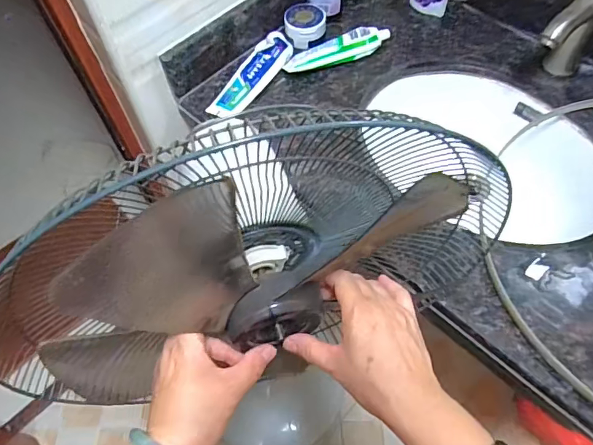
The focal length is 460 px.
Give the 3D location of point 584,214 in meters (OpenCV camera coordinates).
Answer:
(0.421, -0.012, 0.677)

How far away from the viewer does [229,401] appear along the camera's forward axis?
13.81 inches

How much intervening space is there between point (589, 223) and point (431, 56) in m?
0.357

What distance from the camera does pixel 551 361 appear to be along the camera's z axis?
1.628 ft

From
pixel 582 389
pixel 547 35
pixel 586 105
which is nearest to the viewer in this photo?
pixel 582 389

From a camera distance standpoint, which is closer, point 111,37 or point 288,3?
point 111,37

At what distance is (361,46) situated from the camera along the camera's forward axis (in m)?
0.764

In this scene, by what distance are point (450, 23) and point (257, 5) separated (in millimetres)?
344

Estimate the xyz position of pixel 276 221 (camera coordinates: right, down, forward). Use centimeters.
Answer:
(-1.7, -0.1, 40.7)

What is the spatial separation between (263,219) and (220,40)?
1.477 ft

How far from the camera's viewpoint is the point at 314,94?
73.7 centimetres

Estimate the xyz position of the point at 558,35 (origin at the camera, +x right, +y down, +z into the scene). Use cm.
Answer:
(33.7, -24.0, 59.5)

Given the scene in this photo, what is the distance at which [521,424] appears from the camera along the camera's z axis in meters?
1.269

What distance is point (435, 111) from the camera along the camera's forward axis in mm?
874

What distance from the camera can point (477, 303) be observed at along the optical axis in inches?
21.32

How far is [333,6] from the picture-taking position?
0.801 m

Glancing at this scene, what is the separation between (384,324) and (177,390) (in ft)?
0.531

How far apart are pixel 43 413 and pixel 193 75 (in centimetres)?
103.9

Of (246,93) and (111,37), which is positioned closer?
(111,37)

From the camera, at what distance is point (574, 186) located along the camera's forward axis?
2.289ft

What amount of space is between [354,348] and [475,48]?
2.056ft

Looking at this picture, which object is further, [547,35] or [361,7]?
[361,7]

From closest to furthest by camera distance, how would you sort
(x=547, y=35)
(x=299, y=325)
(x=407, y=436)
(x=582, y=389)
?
(x=407, y=436) → (x=299, y=325) → (x=582, y=389) → (x=547, y=35)
